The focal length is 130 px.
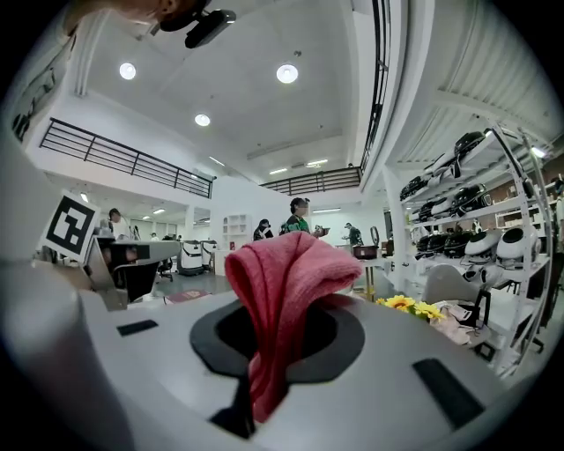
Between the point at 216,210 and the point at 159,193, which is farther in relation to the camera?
the point at 216,210

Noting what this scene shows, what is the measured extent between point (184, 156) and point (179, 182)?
3.491 feet

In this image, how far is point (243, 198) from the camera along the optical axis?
168.01 inches

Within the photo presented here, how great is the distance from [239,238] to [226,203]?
4.495ft

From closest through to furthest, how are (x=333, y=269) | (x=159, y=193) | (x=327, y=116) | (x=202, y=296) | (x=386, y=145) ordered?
(x=333, y=269) < (x=202, y=296) < (x=386, y=145) < (x=159, y=193) < (x=327, y=116)

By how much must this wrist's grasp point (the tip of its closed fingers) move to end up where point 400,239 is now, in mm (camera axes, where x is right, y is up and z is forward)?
(2064, -295, 1731)

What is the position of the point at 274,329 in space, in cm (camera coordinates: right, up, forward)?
(-0.4, -7.1, 7.2)

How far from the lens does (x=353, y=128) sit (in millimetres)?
3813

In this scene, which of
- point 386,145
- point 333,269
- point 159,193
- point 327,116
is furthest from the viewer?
point 327,116

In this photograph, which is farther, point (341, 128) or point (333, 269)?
point (341, 128)

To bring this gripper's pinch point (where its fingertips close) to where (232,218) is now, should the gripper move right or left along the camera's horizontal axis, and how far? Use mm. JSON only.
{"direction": "left", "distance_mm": 1574}

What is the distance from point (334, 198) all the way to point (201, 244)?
4.896 metres

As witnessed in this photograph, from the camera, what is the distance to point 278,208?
3.866m

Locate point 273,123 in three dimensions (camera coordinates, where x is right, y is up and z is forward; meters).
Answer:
(-0.280, 3.554, 4.359)

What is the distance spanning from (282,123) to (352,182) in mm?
3460

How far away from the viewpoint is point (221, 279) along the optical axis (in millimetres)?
3158

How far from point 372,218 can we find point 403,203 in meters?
3.162

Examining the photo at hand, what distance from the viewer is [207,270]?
373.7cm

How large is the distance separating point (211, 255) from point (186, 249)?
0.813 m

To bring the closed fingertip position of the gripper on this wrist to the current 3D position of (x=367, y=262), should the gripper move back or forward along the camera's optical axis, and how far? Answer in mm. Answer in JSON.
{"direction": "forward", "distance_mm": 1457}

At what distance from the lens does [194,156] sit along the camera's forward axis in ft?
14.085

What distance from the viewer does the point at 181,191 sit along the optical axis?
3.797 m

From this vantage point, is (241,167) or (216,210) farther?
(241,167)

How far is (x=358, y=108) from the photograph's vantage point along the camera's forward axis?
9.830 ft

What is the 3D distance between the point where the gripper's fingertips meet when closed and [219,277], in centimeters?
390.2

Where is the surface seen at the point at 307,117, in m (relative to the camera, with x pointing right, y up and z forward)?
(0.970, 3.671, 4.101)

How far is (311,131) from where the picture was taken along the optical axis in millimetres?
4801
